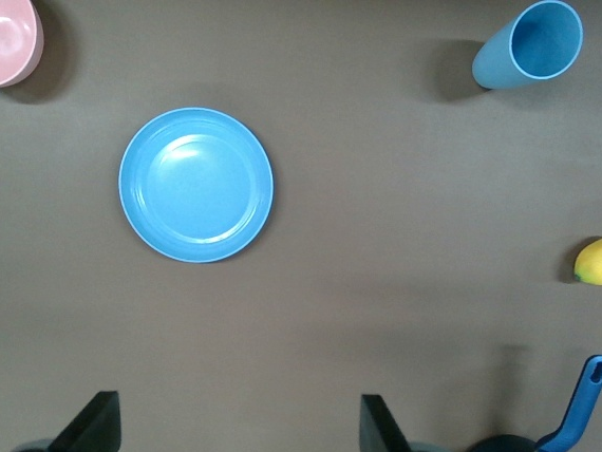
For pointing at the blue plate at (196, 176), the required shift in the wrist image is up.
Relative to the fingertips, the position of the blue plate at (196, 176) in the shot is higher.
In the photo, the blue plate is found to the left of the gripper.
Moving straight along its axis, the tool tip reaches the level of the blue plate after 40 cm.
